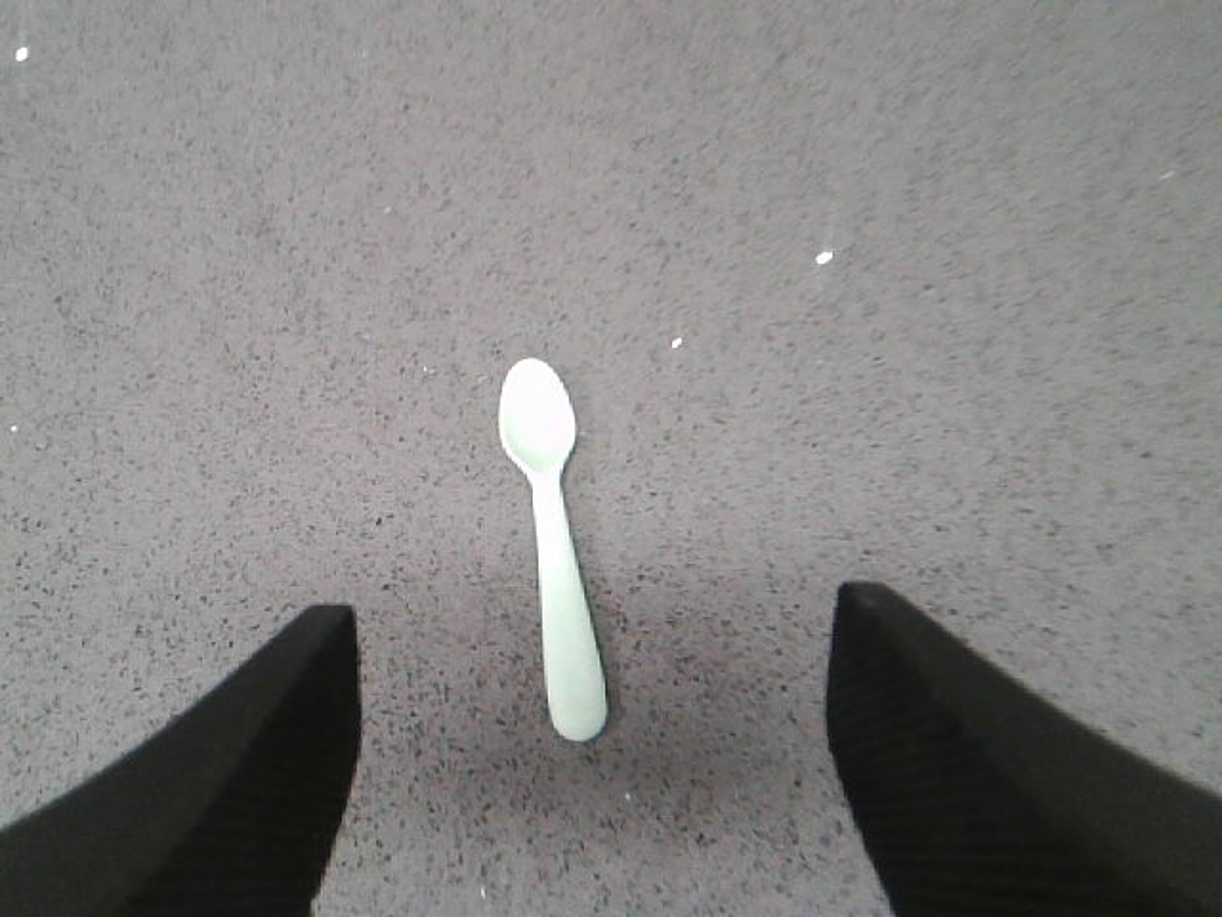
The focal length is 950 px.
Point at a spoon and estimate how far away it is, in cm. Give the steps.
Position in the image: (537, 419)
Endpoints: (526, 359), (589, 738)
Size in pixels = sqrt((589 - 526)^2 + (738 - 359)^2) = 384 px
Physical size ≈ 16.1 cm
Distance = focal length * physical size / size in pixels = 950 * 16.1 / 384 = 39.8 cm
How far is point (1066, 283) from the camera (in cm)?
44.7
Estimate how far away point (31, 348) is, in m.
0.445
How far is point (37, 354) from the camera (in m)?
0.444
